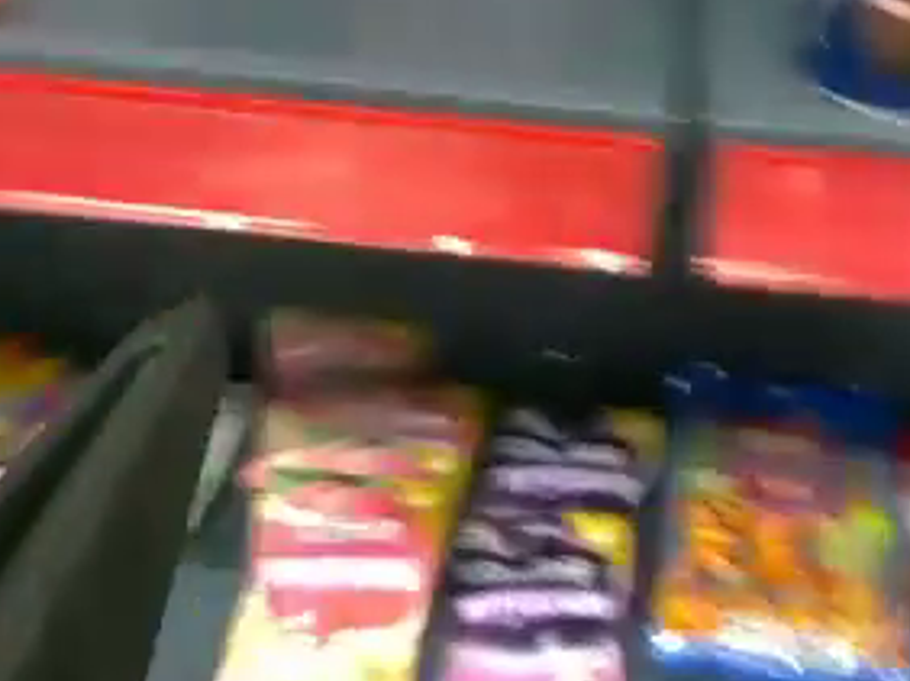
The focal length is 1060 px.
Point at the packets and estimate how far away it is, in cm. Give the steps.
Position in the image: (530, 566)
Opposite edges: (446, 570), (635, 590)
Size in the image = √((635 - 446)² + (590 - 570)²) = 190 px
Real size ≈ 12.4 cm
Distance from the camera = focal length · real size / size in the image = 1060 · 12.4 / 190 = 69.2 cm
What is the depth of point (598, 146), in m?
0.302
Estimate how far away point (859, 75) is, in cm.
31.4
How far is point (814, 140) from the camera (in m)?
0.305
